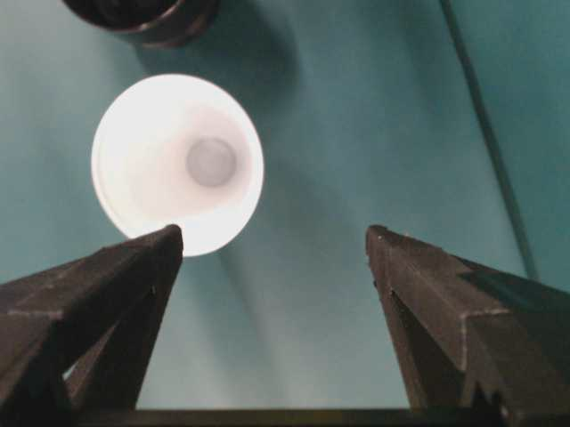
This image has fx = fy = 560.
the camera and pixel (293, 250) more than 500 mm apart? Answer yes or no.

no

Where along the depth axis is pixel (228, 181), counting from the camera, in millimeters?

326 mm

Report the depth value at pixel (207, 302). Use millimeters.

339 mm

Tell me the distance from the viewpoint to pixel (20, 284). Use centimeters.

7.8 cm

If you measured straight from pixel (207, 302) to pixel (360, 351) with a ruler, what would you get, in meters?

0.097 m

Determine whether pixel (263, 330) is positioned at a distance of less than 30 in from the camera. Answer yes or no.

yes

